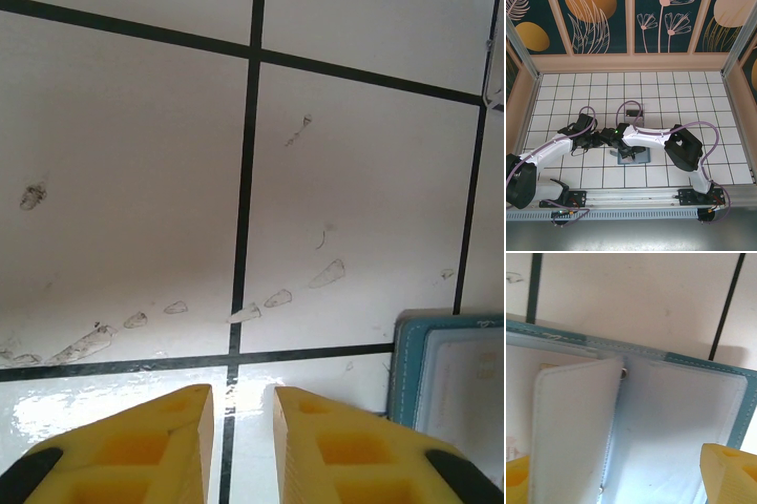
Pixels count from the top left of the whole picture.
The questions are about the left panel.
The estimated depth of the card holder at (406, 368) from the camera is 6.5 in.
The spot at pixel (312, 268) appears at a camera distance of 5.9 in.
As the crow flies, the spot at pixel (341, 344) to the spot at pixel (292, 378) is 0.9 in.
